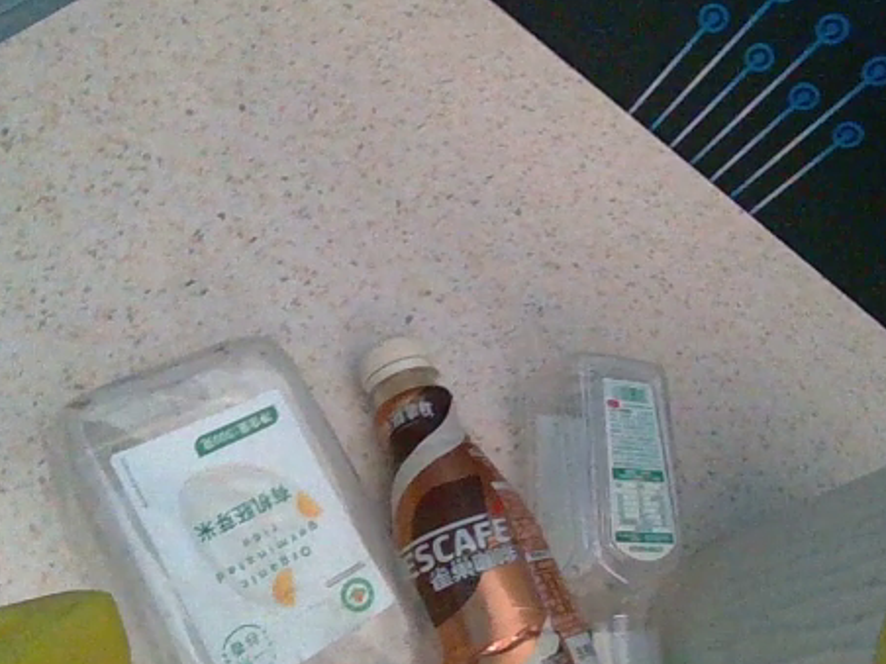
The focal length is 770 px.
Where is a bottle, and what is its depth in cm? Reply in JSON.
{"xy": [520, 661], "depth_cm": 26.4}
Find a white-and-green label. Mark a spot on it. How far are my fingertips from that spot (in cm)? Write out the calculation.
Where the fingertips would meet: pixel (498, 635), depth ≈ 9.3 cm
White-and-green label: pixel (641, 518), depth ≈ 31.4 cm
Forward = object depth - fingertip depth = 31.4 - 9.3 = 22.1 cm
Right of the fingertips ≈ 6.2 cm
Down from the fingertips ≈ 3.3 cm
Total distance = sqrt(forward^2 + right^2 + down^2) = sqrt(22.1^2 + 6.2^2 + 3.3^2) = 23.2 cm
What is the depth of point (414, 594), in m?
0.267
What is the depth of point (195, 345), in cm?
32.1
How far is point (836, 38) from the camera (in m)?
0.433
